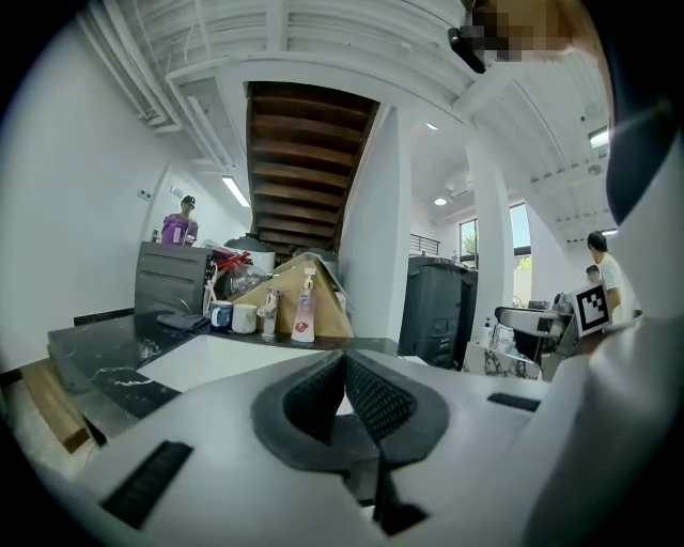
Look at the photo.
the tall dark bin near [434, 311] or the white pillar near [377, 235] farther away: white pillar
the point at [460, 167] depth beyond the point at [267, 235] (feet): 2.2
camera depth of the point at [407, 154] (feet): 3.2
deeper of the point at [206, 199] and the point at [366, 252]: point at [206, 199]
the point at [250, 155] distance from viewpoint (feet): 4.5
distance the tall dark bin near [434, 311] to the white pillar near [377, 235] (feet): 2.3
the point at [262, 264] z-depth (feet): 4.7
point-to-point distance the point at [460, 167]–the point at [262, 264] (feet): 15.4
